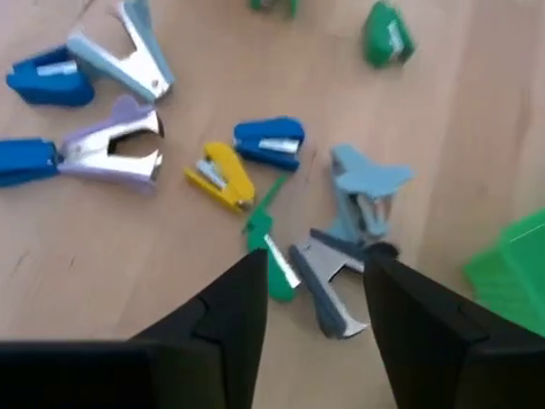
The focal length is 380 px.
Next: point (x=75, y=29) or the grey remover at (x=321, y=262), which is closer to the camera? the grey remover at (x=321, y=262)
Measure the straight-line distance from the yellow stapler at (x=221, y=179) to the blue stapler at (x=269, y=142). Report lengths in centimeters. about 3.3 centimeters
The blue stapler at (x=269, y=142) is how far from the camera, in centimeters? about 20.5 centimeters
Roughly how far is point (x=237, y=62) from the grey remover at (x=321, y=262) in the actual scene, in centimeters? about 13.3 centimeters
